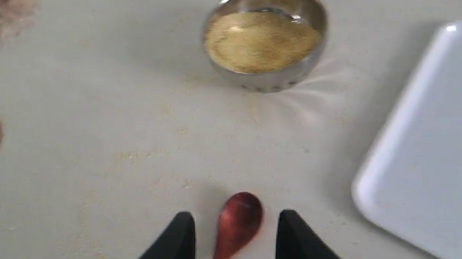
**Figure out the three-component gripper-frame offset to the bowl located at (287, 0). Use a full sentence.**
Measured from the fingertips in the gripper frame, the bowl located at (287, 0) lies 63 mm right, 68 mm up and 363 mm forward.

